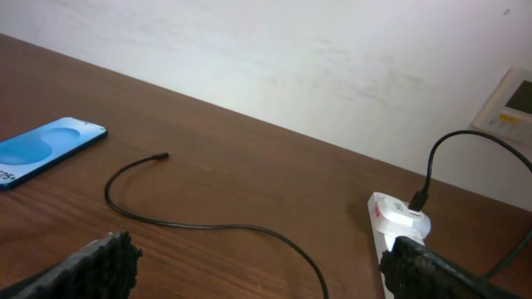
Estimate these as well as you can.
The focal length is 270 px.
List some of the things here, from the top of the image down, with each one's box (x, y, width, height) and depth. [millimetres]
white wall-mounted device: [472, 68, 60, 77]; 520 mm
blue smartphone: [0, 117, 107, 72]; 324 mm
black charging cable: [408, 130, 124, 149]; 359 mm
white power strip: [367, 192, 64, 107]; 346 mm

